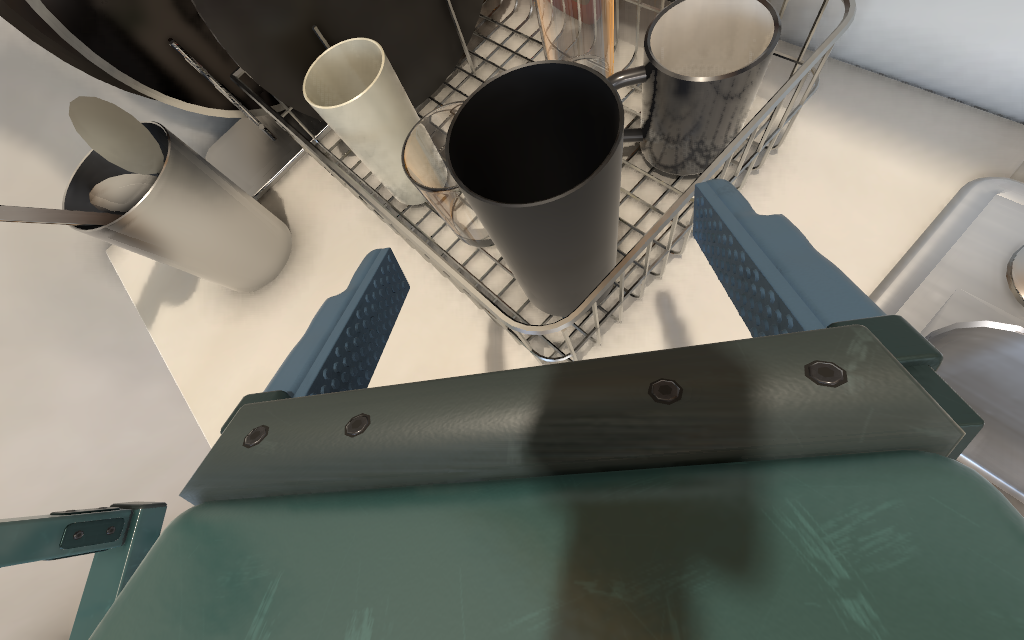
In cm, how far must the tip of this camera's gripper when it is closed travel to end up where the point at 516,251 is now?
7.4

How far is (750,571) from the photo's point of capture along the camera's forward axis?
1.55 inches

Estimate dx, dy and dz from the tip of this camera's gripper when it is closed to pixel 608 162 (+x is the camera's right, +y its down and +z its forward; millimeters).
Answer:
(33, -39, 24)

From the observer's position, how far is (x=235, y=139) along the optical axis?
1.642 ft

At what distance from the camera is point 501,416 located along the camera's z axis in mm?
62

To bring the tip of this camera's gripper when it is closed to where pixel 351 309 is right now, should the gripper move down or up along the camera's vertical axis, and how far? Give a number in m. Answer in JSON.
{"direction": "down", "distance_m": 0.026}

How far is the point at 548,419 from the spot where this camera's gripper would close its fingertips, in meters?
0.100

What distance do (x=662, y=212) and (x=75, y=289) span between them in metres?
0.706

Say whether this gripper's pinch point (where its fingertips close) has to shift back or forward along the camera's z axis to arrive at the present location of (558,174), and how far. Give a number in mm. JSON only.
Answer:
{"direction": "forward", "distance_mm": 127}

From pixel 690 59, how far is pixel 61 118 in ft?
2.009

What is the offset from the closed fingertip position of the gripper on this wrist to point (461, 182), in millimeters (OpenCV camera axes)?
(-33, -35, 39)

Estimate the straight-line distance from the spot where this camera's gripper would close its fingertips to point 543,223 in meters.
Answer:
0.042

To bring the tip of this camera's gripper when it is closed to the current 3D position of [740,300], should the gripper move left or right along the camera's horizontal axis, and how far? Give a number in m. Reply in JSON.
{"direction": "right", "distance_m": 0.051}

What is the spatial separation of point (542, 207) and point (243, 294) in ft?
1.271

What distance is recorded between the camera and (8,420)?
1.796 feet

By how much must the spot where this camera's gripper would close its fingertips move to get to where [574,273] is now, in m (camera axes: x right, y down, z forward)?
(0.029, 0.001, 0.096)

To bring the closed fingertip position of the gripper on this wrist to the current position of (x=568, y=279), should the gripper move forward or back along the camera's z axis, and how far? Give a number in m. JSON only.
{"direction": "forward", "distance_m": 0.102}

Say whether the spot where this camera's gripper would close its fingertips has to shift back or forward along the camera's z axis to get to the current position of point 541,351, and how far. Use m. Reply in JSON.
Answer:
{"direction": "forward", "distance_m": 0.175}

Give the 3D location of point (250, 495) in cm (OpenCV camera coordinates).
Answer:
(-4.2, 2.8, 6.5)

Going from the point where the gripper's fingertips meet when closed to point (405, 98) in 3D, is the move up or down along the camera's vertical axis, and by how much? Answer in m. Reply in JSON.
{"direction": "up", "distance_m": 0.147}
